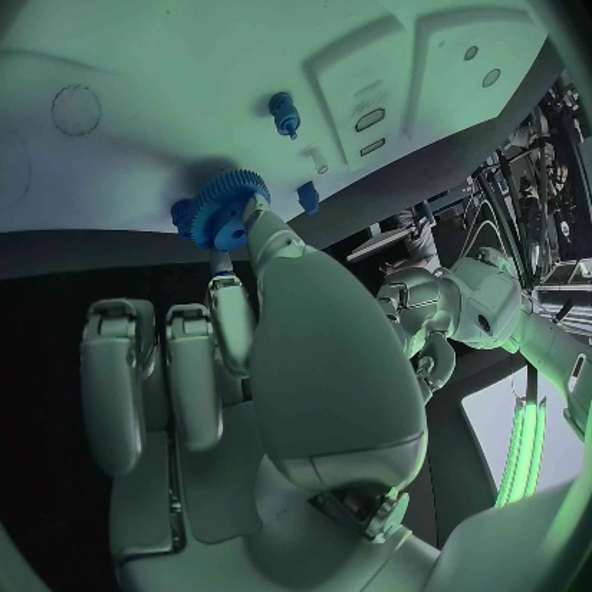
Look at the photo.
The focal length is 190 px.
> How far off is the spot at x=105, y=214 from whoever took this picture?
8.6 cm
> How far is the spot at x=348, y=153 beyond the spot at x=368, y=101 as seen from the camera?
4.9 cm
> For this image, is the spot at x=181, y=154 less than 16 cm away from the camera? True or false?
true
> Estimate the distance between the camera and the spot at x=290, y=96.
8.2 cm
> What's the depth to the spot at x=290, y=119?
8.3 cm
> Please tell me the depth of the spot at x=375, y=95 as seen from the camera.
8.8 cm
